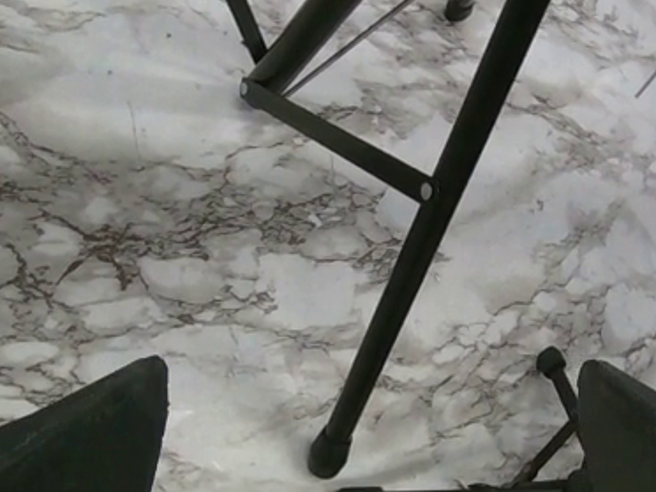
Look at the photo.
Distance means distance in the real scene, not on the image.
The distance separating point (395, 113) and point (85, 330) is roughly 23.3 cm.
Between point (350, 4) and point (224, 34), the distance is 11.8 cm.
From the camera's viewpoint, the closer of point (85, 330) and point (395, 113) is point (85, 330).
